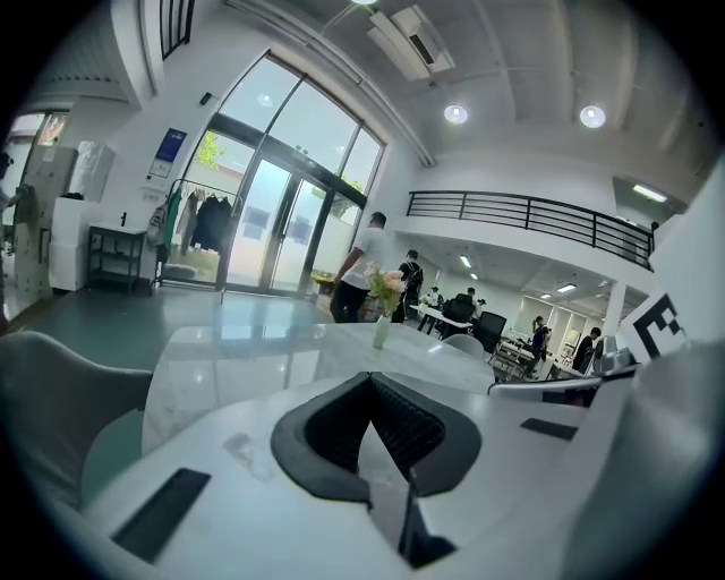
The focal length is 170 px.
Input: How far is the point at [402, 171] from where the picture was taken?
Output: Maybe 4.09 m.
Input: Which has the larger depth value, the point at [265, 162] or the point at [515, 232]?
Output: The point at [515, 232] lies farther out.
Input: Which one's nearer, the point at [425, 203] or the point at [274, 350]?
Output: The closer one is the point at [274, 350].
